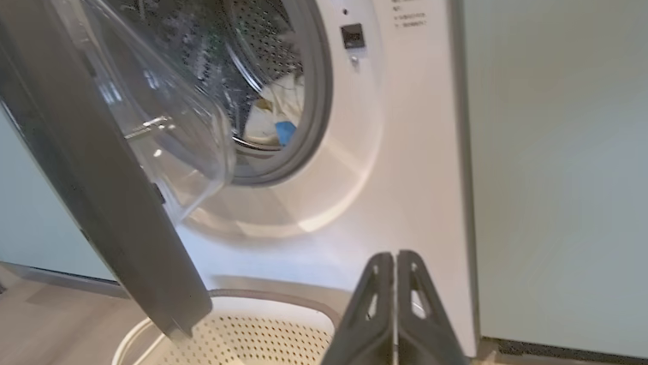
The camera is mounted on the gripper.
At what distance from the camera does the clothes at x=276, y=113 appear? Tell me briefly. 64.5 cm.
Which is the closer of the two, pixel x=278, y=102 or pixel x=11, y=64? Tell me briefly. The closer one is pixel x=11, y=64.
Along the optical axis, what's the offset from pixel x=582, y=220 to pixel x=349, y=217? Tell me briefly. Roughly 13.6 cm farther from the camera.
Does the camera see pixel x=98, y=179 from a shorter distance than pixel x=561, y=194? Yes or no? Yes.
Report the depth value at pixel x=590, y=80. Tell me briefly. 31.8 cm from the camera.
